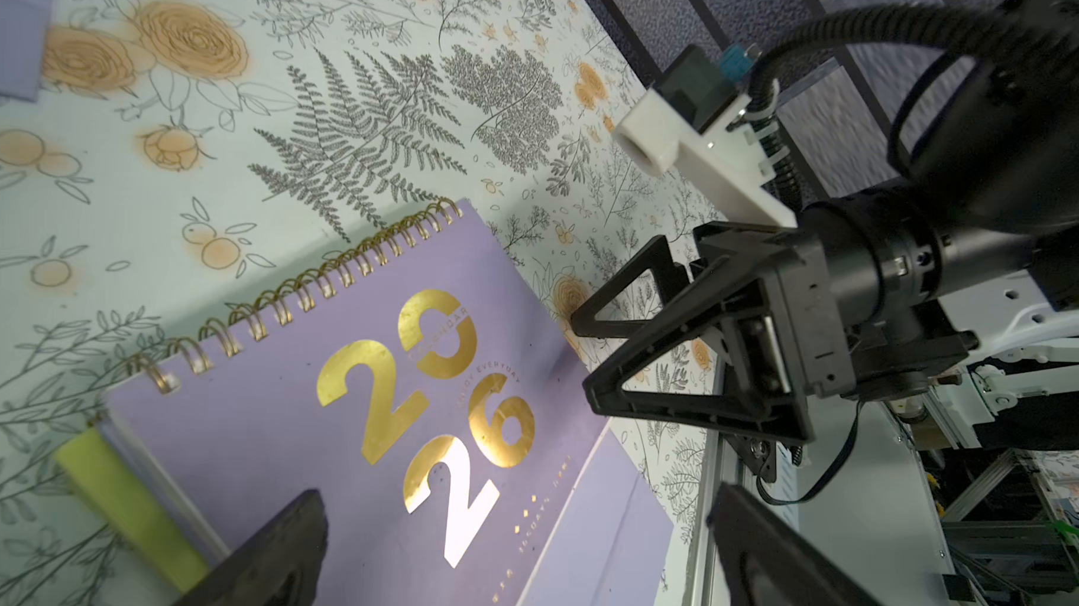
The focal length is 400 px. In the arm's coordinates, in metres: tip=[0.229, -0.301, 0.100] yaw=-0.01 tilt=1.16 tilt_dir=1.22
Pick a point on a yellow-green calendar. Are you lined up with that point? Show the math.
Yellow-green calendar: at (128, 507)
Where the gripper would land if lowered straight down: (408, 520)
Gap right in the picture ≈ -0.075 m
Gap up in the picture ≈ 0.001 m
Picture right, in the arm's axes = (cos(yaw), sin(yaw)) = (cos(-0.01), sin(-0.01)) = (1.000, -0.010)
Picture up, in the arm's axes = (-sin(yaw), cos(yaw)) = (0.010, 1.000)
Move = gap right × picture right + gap up × picture up = -0.075 × (1.000, -0.010) + 0.001 × (0.010, 1.000) = (-0.075, 0.002) m
Target = tip + move = (0.229, -0.301) + (-0.075, 0.002) = (0.154, -0.299) m
Distance to move = √((-0.075)² + 0.002²) = 0.075 m
Lined up (within 0.02 m)? 0.075 ≥ 0.02, so no
